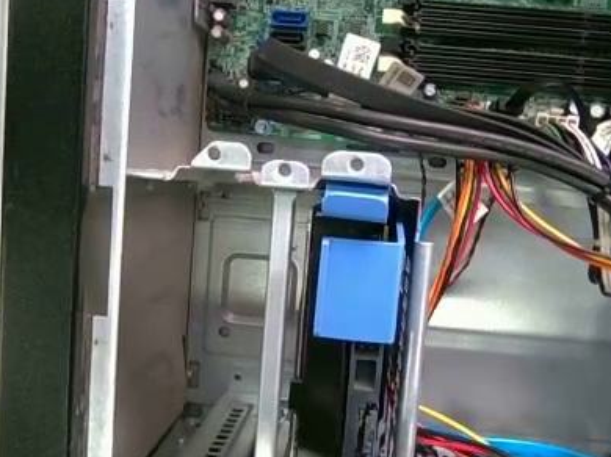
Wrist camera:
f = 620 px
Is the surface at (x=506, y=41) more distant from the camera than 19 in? No
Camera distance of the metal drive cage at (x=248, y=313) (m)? 0.318 m
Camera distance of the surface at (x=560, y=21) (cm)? 27.7 cm
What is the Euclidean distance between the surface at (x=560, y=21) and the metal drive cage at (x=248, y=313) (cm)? 20.4 cm
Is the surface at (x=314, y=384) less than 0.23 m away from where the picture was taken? Yes
